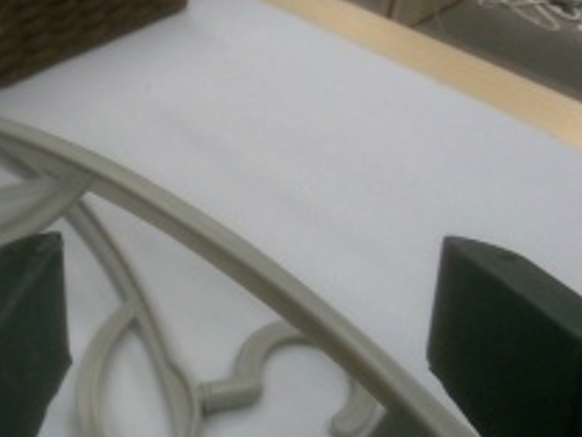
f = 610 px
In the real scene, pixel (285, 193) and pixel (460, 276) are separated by 27.9 cm, point to point.
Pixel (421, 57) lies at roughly 54.1 cm from the camera.
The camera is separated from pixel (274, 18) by 53.2 cm.
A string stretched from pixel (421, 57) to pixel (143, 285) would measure 34.9 cm.
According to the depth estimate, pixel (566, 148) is 43.6 cm from the camera.
